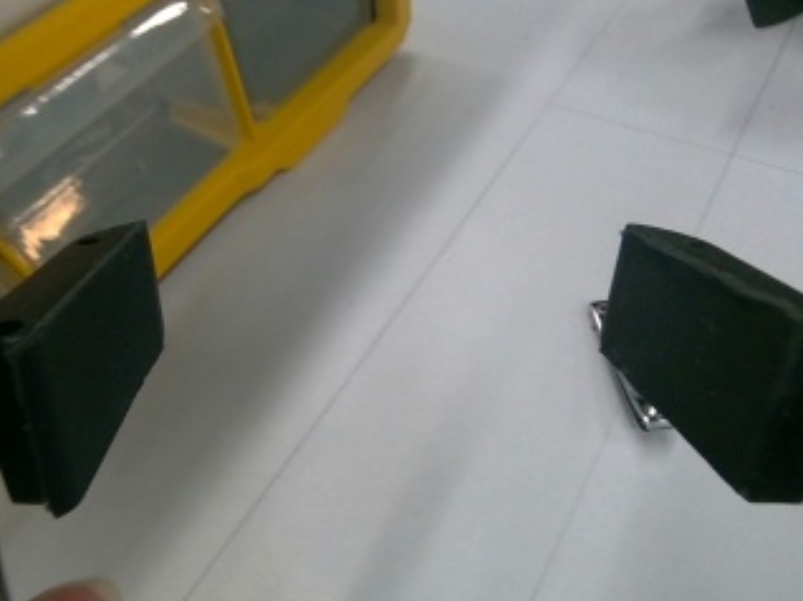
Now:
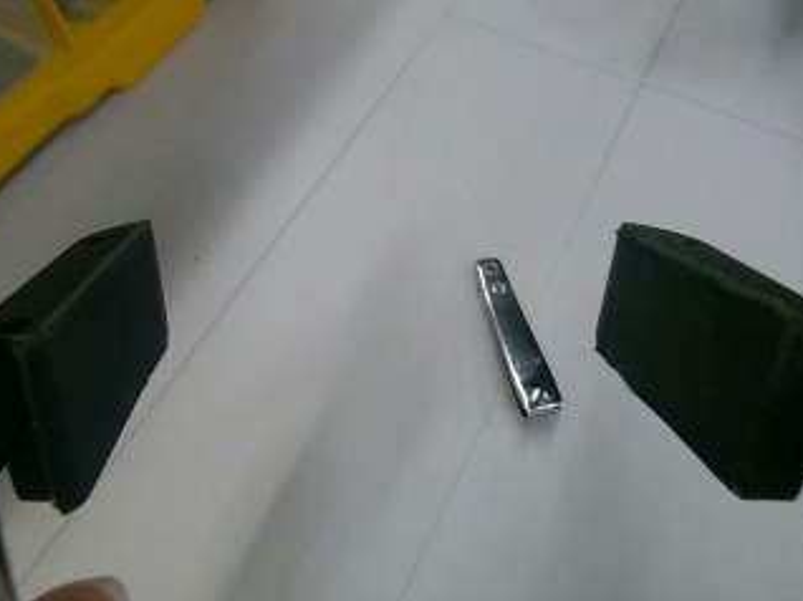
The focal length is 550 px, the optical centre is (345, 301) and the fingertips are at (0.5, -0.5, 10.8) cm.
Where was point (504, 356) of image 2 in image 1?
[621, 380]
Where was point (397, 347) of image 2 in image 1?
[524, 372]
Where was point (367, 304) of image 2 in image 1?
[495, 337]
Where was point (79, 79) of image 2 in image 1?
[259, 163]
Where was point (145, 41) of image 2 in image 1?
[306, 133]
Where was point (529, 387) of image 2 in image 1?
[646, 404]
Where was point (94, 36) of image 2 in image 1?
[272, 130]
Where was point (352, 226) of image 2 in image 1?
[479, 275]
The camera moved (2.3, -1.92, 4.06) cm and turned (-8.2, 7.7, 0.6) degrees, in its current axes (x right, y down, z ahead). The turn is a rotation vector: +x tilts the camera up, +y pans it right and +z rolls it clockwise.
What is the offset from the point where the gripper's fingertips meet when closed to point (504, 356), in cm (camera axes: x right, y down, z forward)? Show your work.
In image 1: (621, 380)
Lens distortion: small
With the camera's turn undone = (621, 380) rotated by (8.2, -7.7, -0.6) degrees = (532, 296)
Parallax in y = 296 - 356 = -60 px
Pixels from centre = 296 - 301 = -5 px
Depth = (focal length · move down - pixels from centre · move ahead) / parallax = (550 · (-1.92) - (-5) · 4.06) / (-60) = (-1056 - (-20.3)) / (-60) = -1035.7 / (-60) = 17.3 cm
Right of the camera = (x - centre x) · depth / focal length = (504 - 345) · 17.3 / 550 = 5.0 cm
Down from the camera = (y - centre y) · depth / focal length = (356 - 301) · 17.3 / 550 = 1.7 cm
Offset = (right, down, depth) - fingertips = (5.0, 1.7, 17.3) - (0.5, -0.5, 10.8) = (4.5, 2.2, 6.5) cm
Would the fingertips close on that exact spot? no
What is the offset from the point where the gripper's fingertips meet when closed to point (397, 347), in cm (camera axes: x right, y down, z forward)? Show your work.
In image 1: (524, 372)
Lens distortion: small
With the camera's turn undone = (524, 372) rotated by (8.2, -7.7, -0.6) degrees = (444, 290)
Parallax in y = 290 - 347 = -57 px
Pixels from centre = 290 - 301 = -11 px
Depth = (focal length · move down - pixels from centre · move ahead) / parallax = (550 · (-1.92) - (-11) · 4.06) / (-57) = (-1056 - (-44.66)) / (-57) = -1011.34 / (-57) = 17.7 cm
Right of the camera = (x - centre x) · depth / focal length = (397 - 345) · 17.7 / 550 = 1.7 cm
Down from the camera = (y - centre y) · depth / focal length = (347 - 301) · 17.7 / 550 = 1.5 cm
Offset = (right, down, depth) - fingertips = (1.7, 1.5, 17.7) - (0.5, -0.5, 10.8) = (1.2, 2.0, 6.9) cm
Would the fingertips close on that exact spot? no
